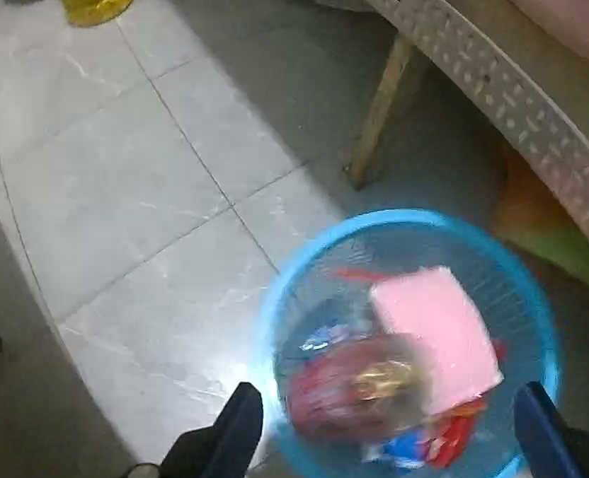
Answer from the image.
Find the depth of the spot at pixel [23, 428].
A) 45.8 cm
B) 93.7 cm
C) 191.9 cm
D) 392.8 cm
Answer: A) 45.8 cm
Find the depth of the spot at pixel [416, 126].
A) 67.0 cm
B) 453.2 cm
C) 126.7 cm
D) 239.7 cm
Answer: A) 67.0 cm
Find the depth of the spot at pixel [255, 95].
A) 17.0 cm
B) 42.7 cm
C) 67.6 cm
D) 26.9 cm
Answer: C) 67.6 cm
Find the depth of the spot at pixel [201, 443].
A) 14.6 cm
B) 8.4 cm
Answer: B) 8.4 cm
Find the depth of the spot at pixel [183, 18].
A) 74.9 cm
B) 152.1 cm
Answer: A) 74.9 cm
Find the depth of the spot at pixel [518, 331].
A) 35.2 cm
B) 15.6 cm
C) 23.5 cm
D) 10.4 cm
Answer: A) 35.2 cm
